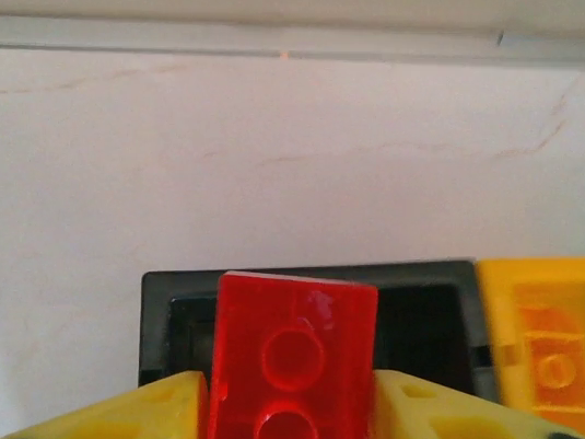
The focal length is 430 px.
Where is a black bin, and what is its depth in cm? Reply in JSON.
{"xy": [422, 273], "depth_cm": 15.3}
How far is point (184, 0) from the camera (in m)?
0.27
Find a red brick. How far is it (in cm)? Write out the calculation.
Pixel: (290, 386)
Endpoints: (211, 383), (372, 396)
Apparent span = √((372 - 211)² + (396 - 383)²) = 162 px
Real span ≈ 3.1 cm
Distance from the camera = focal length · real span / apparent span = 430 · 3.1 / 162 = 8.2 cm
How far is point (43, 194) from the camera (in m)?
0.23
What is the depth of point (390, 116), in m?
0.26
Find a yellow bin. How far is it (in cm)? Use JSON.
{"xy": [554, 300], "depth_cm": 18.0}
